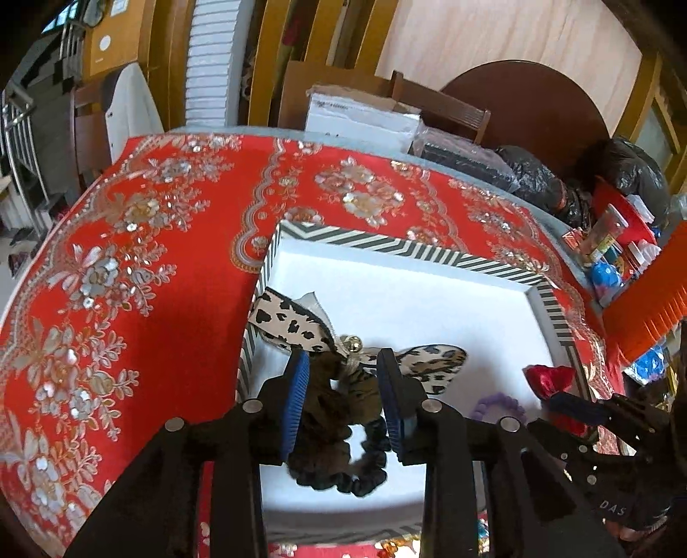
Point column 358, row 107 appears at a camera distance of 18.9 inches.
Seen from the camera, point column 214, row 452 lies at a depth of 2.5 inches.
In this image, the depth of point column 440, row 377 is roughly 6.5 inches.
As for point column 399, row 435 and point column 193, row 320, the farther away is point column 193, row 320.
Along the camera's viewing axis, point column 158, row 268 is 7.8 inches out.
Point column 358, row 107 and point column 214, row 452 are 24.3 inches apart.
The picture puts point column 499, row 269 at a depth of 10.4 inches.
